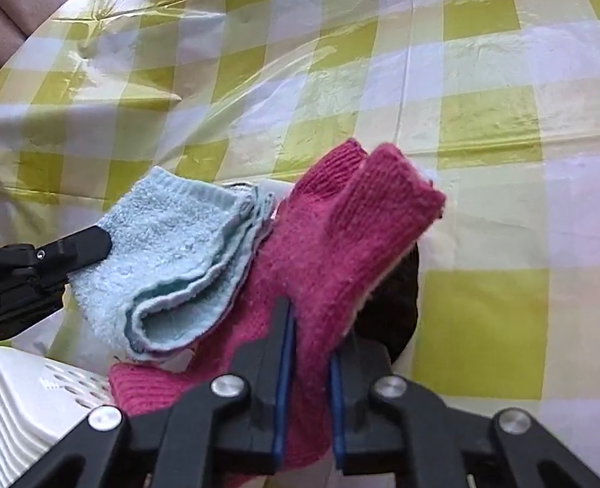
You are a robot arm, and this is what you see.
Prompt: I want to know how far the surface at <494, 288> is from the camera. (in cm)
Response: 16cm

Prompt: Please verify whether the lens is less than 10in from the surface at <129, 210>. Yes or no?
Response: yes

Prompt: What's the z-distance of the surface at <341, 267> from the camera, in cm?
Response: 11cm

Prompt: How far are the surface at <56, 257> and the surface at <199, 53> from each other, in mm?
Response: 293mm

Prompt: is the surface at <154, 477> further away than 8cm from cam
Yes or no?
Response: no

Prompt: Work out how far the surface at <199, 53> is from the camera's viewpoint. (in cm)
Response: 39cm

